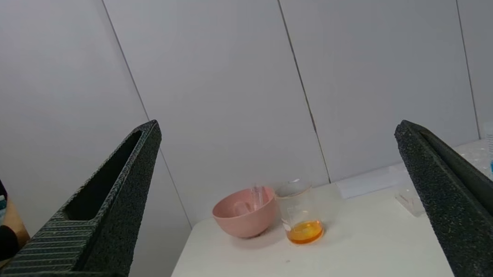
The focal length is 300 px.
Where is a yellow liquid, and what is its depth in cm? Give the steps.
Location: (306, 231)
Opposite edges: (288, 239), (322, 226)
Apparent span = √((322 − 288)² + (239 − 226)²) = 36 px
Actual span ≈ 6.9 cm
Distance from the camera = focal length × actual span ÷ apparent span = 300 × 6.9 ÷ 36 = 57.5 cm
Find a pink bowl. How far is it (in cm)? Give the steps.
Location: (246, 225)
Opposite edges: (216, 221), (276, 206)
Apparent span = √((276 − 216)² + (221 − 206)²) = 62 px
Actual span ≈ 13.2 cm
Distance from the camera = focal length × actual span ÷ apparent span = 300 × 13.2 ÷ 62 = 63.9 cm
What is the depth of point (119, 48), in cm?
72.5
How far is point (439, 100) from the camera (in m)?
0.748
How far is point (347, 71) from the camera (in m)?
0.735
